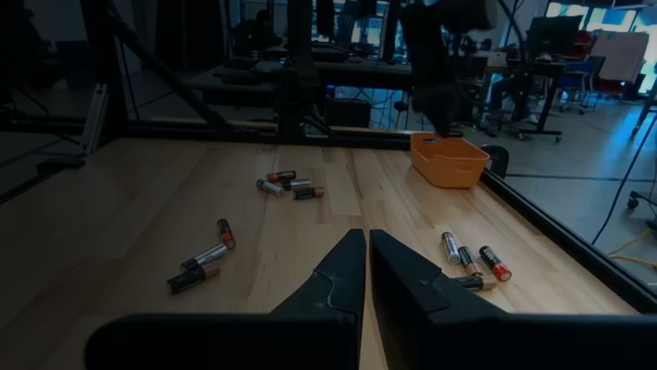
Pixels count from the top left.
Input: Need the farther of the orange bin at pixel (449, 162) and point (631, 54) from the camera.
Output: Point (631, 54), it's more distant.
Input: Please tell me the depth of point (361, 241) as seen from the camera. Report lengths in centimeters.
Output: The camera is 9.5 cm from point (361, 241).
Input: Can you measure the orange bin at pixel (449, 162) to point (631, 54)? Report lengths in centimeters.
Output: About 608.9 cm.
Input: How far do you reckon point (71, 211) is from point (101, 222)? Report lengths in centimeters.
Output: It comes to 5.6 cm.
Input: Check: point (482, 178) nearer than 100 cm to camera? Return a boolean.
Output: true
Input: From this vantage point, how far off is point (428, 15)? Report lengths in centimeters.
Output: Roughly 47.7 cm from the viewpoint.
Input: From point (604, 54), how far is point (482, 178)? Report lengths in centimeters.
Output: Best guess: 588.2 cm.
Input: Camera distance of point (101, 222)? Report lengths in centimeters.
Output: Maybe 40.2 cm.
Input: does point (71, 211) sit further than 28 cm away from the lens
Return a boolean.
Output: true
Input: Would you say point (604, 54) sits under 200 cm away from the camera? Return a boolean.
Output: false
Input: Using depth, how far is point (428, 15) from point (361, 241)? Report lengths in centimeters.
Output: I'd say 48.1 cm.
